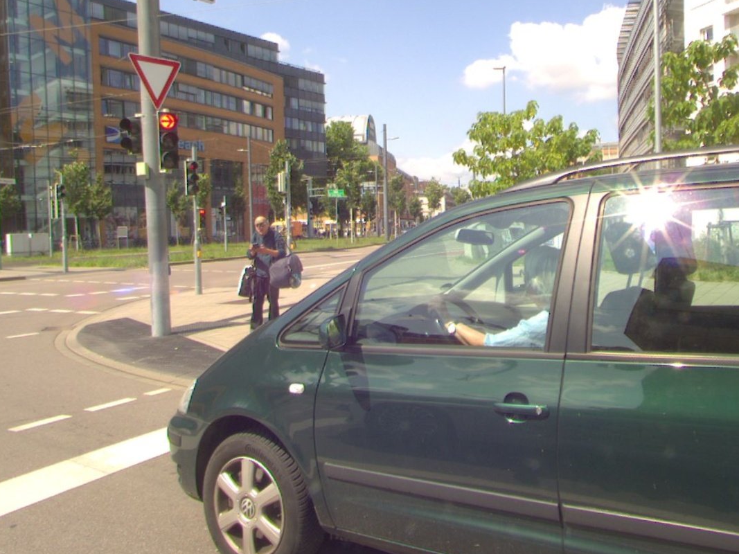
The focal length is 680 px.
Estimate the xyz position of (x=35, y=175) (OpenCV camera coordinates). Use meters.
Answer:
(-31.93, -9.45, 67.53)

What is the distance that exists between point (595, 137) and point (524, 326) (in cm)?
3270

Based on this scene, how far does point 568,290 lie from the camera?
2.60 metres

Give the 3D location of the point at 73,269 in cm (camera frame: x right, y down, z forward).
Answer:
(-1114, -30, 2661)

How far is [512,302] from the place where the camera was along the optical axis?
3971 mm

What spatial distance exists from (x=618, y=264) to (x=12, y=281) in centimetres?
2266

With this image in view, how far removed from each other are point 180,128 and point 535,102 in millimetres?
18594

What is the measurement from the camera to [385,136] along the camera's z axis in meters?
57.5

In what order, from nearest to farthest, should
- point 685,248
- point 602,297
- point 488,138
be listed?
1. point 602,297
2. point 685,248
3. point 488,138

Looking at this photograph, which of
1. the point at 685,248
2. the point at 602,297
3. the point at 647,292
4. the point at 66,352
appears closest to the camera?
the point at 602,297

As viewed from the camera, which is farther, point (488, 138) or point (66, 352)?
point (488, 138)

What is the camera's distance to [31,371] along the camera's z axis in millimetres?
8265

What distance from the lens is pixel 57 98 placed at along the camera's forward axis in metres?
68.7

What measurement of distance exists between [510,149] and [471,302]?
72.9 feet

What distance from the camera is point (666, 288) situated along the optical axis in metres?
2.86

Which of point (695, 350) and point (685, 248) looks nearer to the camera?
point (685, 248)

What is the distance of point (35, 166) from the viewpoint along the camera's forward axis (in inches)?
2658

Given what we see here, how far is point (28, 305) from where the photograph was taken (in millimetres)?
15398

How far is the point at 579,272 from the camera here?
226 cm

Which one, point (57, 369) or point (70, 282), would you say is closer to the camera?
point (57, 369)

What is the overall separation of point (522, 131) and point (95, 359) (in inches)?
756

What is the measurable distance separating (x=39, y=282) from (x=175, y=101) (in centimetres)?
1312

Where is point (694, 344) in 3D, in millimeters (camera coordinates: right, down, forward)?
(1665, 332, 3388)
